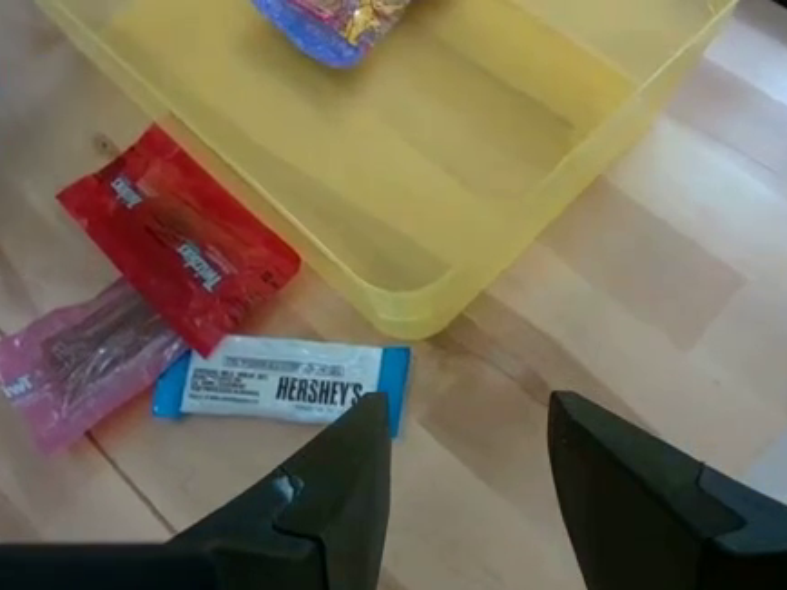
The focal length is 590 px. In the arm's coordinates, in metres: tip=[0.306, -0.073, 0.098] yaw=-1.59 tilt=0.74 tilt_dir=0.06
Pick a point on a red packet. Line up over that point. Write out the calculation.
Red packet: at (178, 231)
Spot straight below the gripper: (482, 490)
Gap right in the picture: about -0.118 m
Gap up in the picture: about 0.099 m
Picture right, in the arm's axes = (cos(yaw), sin(yaw)) = (cos(-1.59), sin(-1.59)) = (-0.019, -1.000)
Picture up, in the arm's axes = (-sin(yaw), cos(yaw)) = (1.000, -0.019)
Move = gap right * picture right + gap up * picture up = -0.118 * (-0.019, -1.000) + 0.099 * (1.000, -0.019) = (0.101, 0.116) m
New position = tip + move = (0.306, -0.073) + (0.101, 0.116) = (0.407, 0.043) m
Distance to move = sqrt(0.101^2 + 0.116^2) = 0.154 m
Lined up already (within 0.02 m)? 0.154 >= 0.02, so no
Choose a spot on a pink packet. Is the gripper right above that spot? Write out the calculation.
Pink packet: at (80, 360)
Spot straight below the gripper: (482, 490)
Gap right in the picture: about -0.149 m
Gap up in the picture: about 0.046 m
Picture right, in the arm's axes = (cos(yaw), sin(yaw)) = (cos(-1.59), sin(-1.59)) = (-0.019, -1.000)
Picture up, in the arm's axes = (-sin(yaw), cos(yaw)) = (1.000, -0.019)
Move = gap right * picture right + gap up * picture up = -0.149 * (-0.019, -1.000) + 0.046 * (1.000, -0.019) = (0.049, 0.148) m
New position = tip + move = (0.306, -0.073) + (0.049, 0.148) = (0.355, 0.075) m
Distance to move = sqrt(0.049^2 + 0.148^2) = 0.156 m
Lined up (within 0.02 m)? 0.156 >= 0.02, so no
